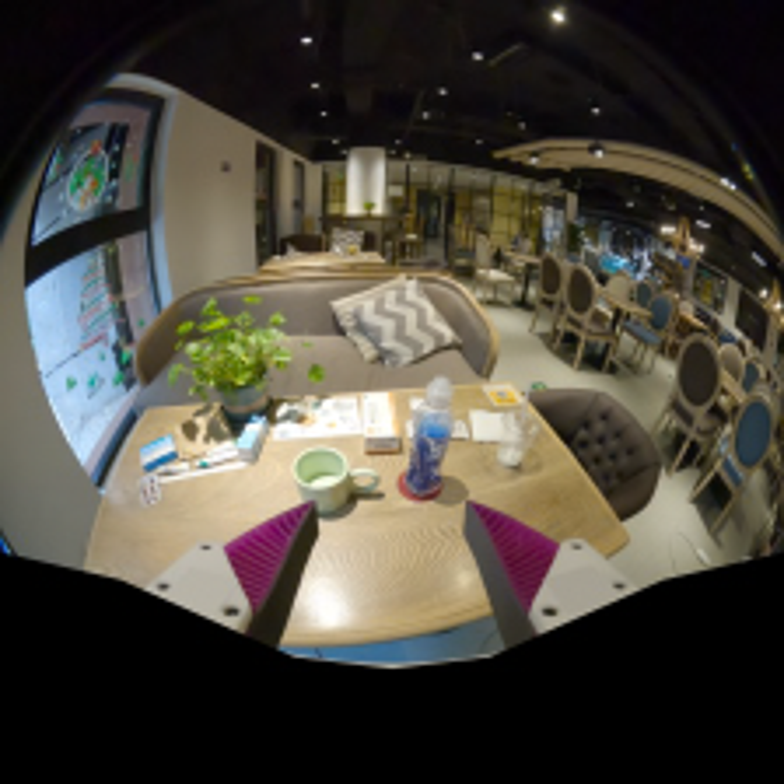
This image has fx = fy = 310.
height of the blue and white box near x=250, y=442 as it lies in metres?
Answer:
About 0.042 m
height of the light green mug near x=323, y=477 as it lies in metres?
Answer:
About 0.079 m
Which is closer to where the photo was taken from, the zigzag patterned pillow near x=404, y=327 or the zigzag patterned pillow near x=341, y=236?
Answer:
The zigzag patterned pillow near x=404, y=327
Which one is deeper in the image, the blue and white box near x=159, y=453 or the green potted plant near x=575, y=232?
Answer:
The green potted plant
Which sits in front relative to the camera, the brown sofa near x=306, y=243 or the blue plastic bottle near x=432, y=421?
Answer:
The blue plastic bottle
